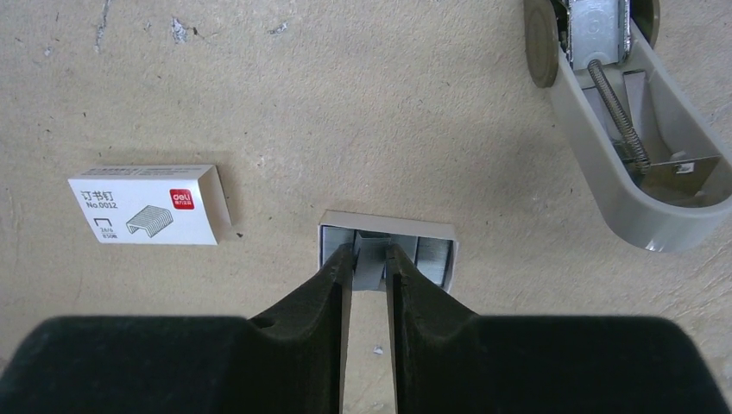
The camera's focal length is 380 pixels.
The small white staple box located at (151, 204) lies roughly 87 mm from the fingertips.
